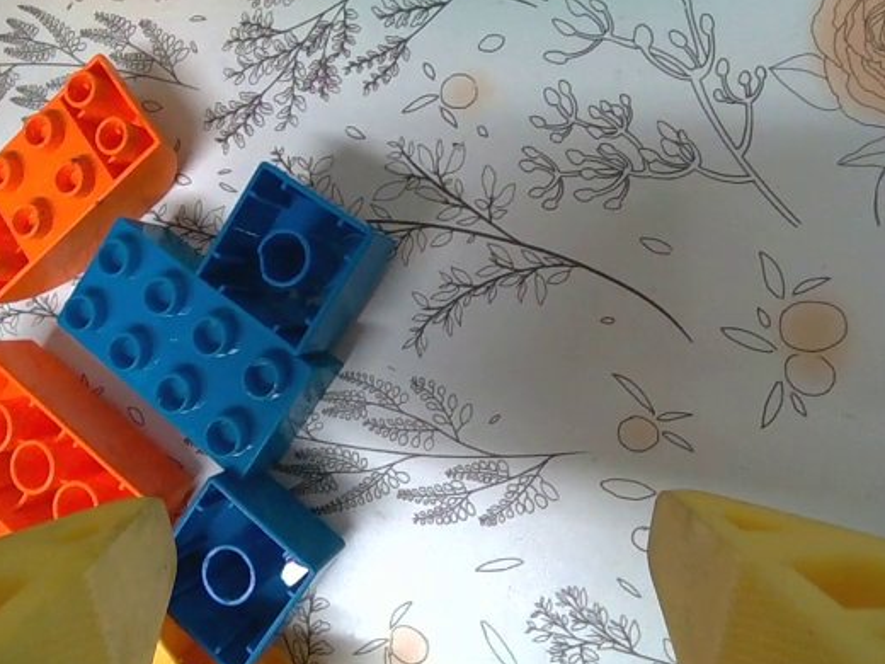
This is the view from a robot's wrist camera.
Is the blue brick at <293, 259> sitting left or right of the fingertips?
left
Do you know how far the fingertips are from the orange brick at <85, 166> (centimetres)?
12.3 cm
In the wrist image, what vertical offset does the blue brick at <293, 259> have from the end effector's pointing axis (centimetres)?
1.0 cm up
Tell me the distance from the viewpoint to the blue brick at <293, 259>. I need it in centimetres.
15.2 cm
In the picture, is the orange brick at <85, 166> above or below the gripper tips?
above
